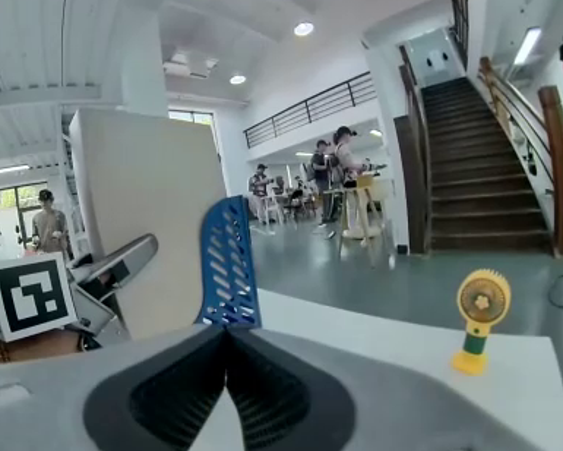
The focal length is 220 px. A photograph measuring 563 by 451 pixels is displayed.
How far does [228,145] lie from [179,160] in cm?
784.1

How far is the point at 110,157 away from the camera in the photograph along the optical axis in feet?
0.671

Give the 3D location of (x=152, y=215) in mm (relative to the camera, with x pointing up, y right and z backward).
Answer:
(11, -168, -257)

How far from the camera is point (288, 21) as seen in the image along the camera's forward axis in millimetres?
5093

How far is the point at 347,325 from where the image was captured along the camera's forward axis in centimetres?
47.3

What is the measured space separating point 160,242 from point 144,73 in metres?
1.503

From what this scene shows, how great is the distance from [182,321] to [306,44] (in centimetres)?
792.7

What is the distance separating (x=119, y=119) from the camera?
0.696ft

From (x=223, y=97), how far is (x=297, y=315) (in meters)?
8.038

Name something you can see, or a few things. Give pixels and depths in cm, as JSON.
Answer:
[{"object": "file holder", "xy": [228, 259], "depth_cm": 36.8}]

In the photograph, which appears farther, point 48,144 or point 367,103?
point 367,103

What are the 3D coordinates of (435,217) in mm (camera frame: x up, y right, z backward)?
(71, 1679, -2284)

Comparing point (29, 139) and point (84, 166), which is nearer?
point (84, 166)

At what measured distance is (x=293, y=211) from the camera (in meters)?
6.023

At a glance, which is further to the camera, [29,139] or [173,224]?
[29,139]

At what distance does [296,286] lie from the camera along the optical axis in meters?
2.076

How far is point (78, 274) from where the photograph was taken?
15.4 cm

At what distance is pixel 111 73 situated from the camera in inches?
61.30
